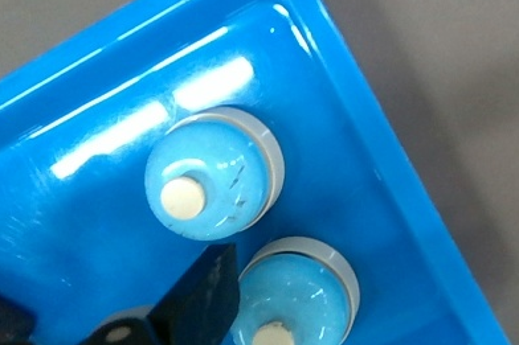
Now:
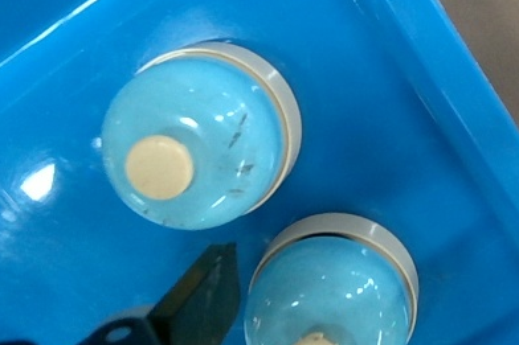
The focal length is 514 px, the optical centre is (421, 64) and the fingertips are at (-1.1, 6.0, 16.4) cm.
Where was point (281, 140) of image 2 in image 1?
[267, 183]
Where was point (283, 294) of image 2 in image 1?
[258, 292]
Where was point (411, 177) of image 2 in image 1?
[360, 216]
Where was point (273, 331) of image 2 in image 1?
[248, 317]
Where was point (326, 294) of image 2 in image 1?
[287, 295]
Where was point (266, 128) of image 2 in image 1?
[257, 175]
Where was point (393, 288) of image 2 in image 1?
[337, 297]
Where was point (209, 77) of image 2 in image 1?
[221, 137]
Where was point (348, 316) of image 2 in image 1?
[301, 313]
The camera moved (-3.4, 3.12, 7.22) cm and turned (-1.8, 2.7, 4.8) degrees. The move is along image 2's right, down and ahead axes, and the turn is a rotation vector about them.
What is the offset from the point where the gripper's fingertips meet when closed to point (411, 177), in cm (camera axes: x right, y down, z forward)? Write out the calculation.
Match in image 1: (360, 216)
Lens distortion: small
Without the rotation = (360, 216) rotated by (1.8, -2.7, -4.8) degrees = (348, 205)
Disparity in x = 348 - 411 = -63 px
Pixels from centre = 348 - 421 = -73 px
Depth = (focal length · move right - pixels from centre · move ahead) / disparity = (514 · (-3.4) - (-73) · 7.22) / (-63) = (-1747.6 - (-527.06)) / (-63) = -1220.54 / (-63) = 19.4 cm
Right of the camera = (x - centre x) · depth / focal length = (411 - 421) · 19.4 / 514 = -0.4 cm
Down from the camera = (y - centre y) · depth / focal length = (177 - 64) · 19.4 / 514 = 4.3 cm
Offset = (right, down, depth) - fingertips = (-0.4, 4.3, 19.4) - (-1.1, 6.0, 16.4) = (0.7, -1.7, 3.0) cm
Between the fingers? no
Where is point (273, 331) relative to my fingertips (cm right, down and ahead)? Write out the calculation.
Match in image 1: (248, 317)
Lens distortion: small
Without the rotation = (248, 317) rotated by (1.8, -2.7, -4.8) degrees = (245, 316)
Disparity in x = 245 - 273 = -28 px
Pixels from centre = 245 - 421 = -176 px
Depth = (focal length · move right - pixels from centre · move ahead) / disparity = (514 · (-3.4) - (-176) · 7.22) / (-28) = (-1747.6 - (-1270.72)) / (-28) = -476.88 / (-28) = 17.0 cm
Right of the camera = (x - centre x) · depth / focal length = (273 - 421) · 17.0 / 514 = -4.9 cm
Down from the camera = (y - centre y) · depth / focal length = (331 - 64) · 17.0 / 514 = 8.8 cm
Offset = (right, down, depth) - fingertips = (-4.9, 8.8, 17.0) - (-1.1, 6.0, 16.4) = (-3.8, 2.8, 0.6) cm
Between the fingers? no
